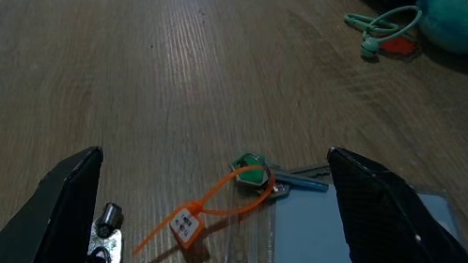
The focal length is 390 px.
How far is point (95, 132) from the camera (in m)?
0.254
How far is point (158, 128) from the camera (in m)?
0.252
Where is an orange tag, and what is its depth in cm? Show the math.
Pixel: (187, 225)
Endpoints: (173, 218), (197, 237)
Size in pixels = sqrt((197 - 173)**2 + (237 - 218)**2) = 31 px
True size ~ 1.5 cm
Depth = focal length * true size / size in pixels = 390 * 1.5 / 31 = 18.9 cm
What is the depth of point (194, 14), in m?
0.351
